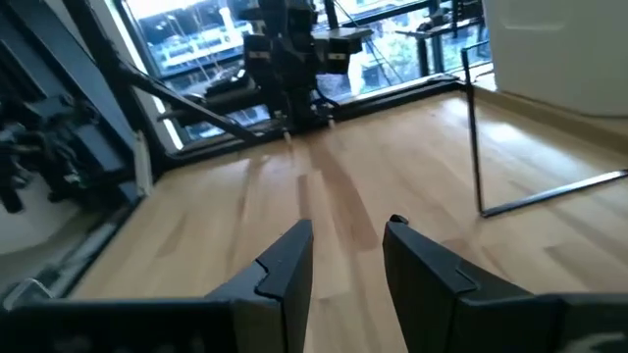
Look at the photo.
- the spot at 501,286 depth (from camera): 6.3 cm
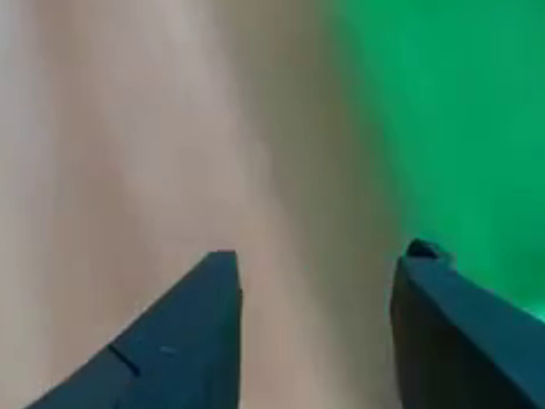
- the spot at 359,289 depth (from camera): 38.2 cm
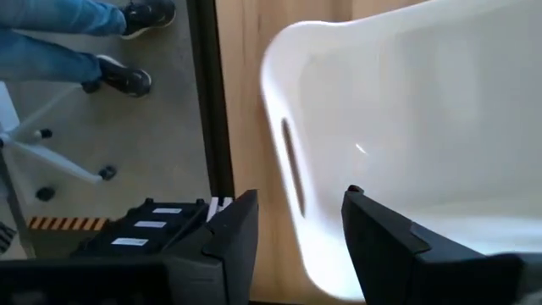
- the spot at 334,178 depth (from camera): 21.4 cm
